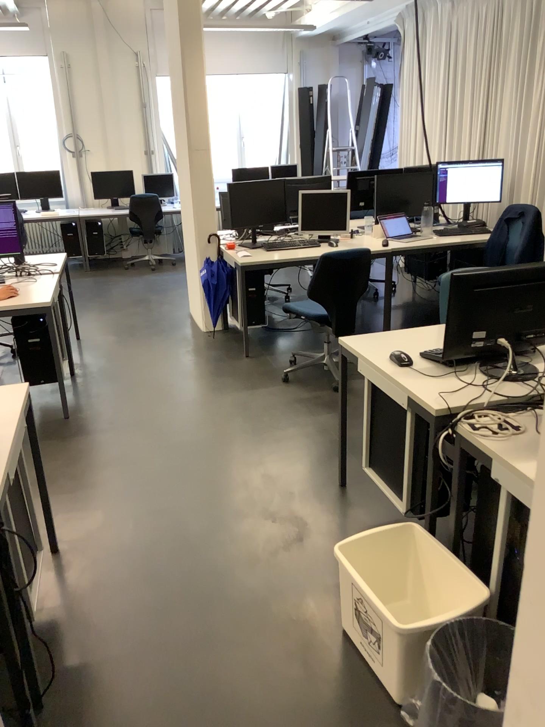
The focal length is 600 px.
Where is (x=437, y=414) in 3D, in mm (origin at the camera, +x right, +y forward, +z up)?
(534, 1937, -190)

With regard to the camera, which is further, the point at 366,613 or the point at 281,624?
the point at 281,624

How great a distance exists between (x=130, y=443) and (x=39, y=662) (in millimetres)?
1546

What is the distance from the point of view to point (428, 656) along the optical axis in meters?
1.63

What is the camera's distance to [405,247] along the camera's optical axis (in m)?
4.41

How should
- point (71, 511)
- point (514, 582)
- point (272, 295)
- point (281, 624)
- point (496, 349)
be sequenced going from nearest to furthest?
point (514, 582) → point (281, 624) → point (496, 349) → point (71, 511) → point (272, 295)

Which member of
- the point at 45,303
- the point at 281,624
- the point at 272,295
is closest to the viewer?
the point at 281,624

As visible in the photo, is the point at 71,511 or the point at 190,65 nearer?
the point at 71,511

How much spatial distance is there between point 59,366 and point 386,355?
7.31 feet

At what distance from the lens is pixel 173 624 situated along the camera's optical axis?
2.04 metres

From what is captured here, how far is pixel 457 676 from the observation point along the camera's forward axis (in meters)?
1.63

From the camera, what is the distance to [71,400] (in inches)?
153

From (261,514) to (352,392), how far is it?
0.67 m

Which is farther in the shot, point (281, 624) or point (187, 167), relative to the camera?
point (187, 167)

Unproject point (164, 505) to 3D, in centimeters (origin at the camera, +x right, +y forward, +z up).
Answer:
(-48, 273, -68)

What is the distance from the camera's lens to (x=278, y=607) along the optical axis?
2098 mm

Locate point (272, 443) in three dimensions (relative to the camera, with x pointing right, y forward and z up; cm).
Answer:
(1, 327, -48)

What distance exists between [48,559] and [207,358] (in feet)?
7.59

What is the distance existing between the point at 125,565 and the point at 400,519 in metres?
1.10

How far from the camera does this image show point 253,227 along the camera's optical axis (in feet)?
16.3

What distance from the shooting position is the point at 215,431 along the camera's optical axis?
3.42 m

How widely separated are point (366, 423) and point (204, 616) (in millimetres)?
994

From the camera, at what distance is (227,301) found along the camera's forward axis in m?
4.82
